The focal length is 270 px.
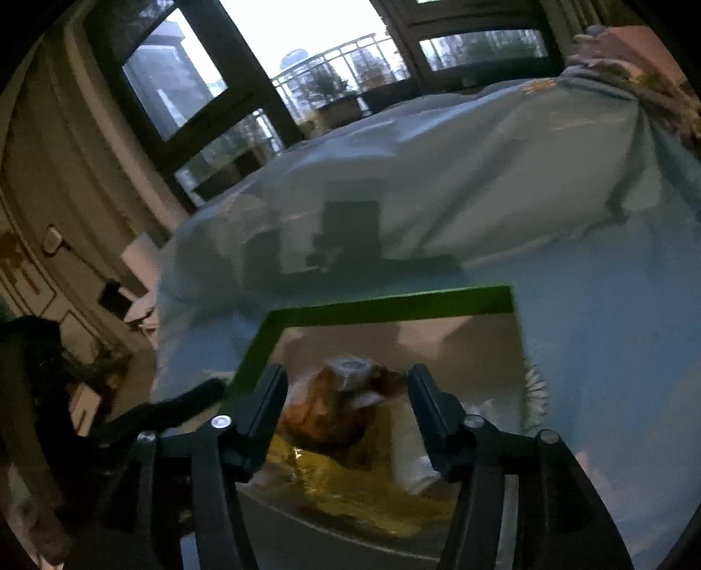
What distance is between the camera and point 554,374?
0.177 m

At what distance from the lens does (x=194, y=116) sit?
0.806 meters

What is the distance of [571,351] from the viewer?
17.9 cm

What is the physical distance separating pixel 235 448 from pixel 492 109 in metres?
0.443

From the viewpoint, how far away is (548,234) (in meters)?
0.276

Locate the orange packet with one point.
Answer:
[337,407]

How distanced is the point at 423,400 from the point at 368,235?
338 millimetres

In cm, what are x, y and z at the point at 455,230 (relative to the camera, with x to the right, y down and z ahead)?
(14.8, -9.5, 34.3)

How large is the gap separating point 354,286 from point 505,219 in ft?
0.778

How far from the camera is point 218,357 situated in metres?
0.411

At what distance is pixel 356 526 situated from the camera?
0.414 ft

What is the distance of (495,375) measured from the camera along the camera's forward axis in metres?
0.201

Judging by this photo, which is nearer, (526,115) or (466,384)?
(466,384)

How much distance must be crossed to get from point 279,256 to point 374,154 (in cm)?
23.2

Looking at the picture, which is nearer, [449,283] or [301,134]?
[449,283]

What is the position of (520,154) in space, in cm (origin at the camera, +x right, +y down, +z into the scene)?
(24.3, -20.5, 28.3)

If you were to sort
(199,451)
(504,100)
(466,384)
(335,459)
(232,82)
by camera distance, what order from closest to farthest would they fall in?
(199,451) → (335,459) → (466,384) → (504,100) → (232,82)

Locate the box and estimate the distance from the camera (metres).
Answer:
(394,305), 0.246 metres

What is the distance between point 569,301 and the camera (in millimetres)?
209
